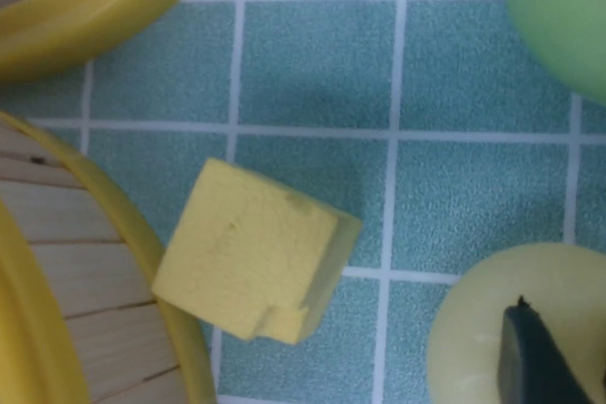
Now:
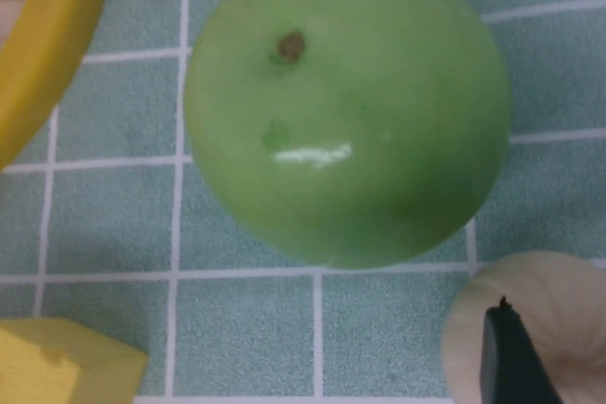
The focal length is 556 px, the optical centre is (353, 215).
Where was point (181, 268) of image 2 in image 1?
[402, 127]
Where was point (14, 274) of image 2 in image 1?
[200, 121]
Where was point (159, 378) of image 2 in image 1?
[374, 249]
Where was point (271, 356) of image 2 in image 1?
[509, 234]
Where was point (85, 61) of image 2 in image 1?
out of view
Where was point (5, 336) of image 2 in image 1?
[243, 177]
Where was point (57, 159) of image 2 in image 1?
out of view
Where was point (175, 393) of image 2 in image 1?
[393, 266]
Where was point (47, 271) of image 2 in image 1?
[240, 121]
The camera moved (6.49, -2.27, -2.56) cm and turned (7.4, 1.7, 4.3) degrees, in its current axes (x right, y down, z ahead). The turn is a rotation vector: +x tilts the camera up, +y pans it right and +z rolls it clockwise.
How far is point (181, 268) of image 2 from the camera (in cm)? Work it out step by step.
In image 1: (402, 127)
Lens distortion: small
With the camera's turn undone = (402, 127) rotated by (-7.4, -1.7, -4.3) degrees = (381, 197)
Disparity in x = 381 - 181 = 200 px
Pixels from centre = 381 - 353 = 28 px
Depth = (focal length * move right - pixels from centre * move ahead) / disparity = (556 * 6.49 - 28 * (-2.56)) / 200 = (3608.44 - (-71.68)) / 200 = 3680.12 / 200 = 18.4 cm
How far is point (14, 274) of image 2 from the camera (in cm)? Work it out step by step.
In image 1: (200, 121)
Lens distortion: small
With the camera's turn undone = (200, 121) rotated by (-7.4, -1.7, -4.3) degrees = (180, 205)
Disparity in x = 180 - 14 = 166 px
Pixels from centre = 180 - 353 = -173 px
Depth = (focal length * move right - pixels from centre * move ahead) / disparity = (556 * 6.49 - (-173) * (-2.56)) / 166 = (3608.44 - 442.88) / 166 = 3165.56 / 166 = 19.1 cm
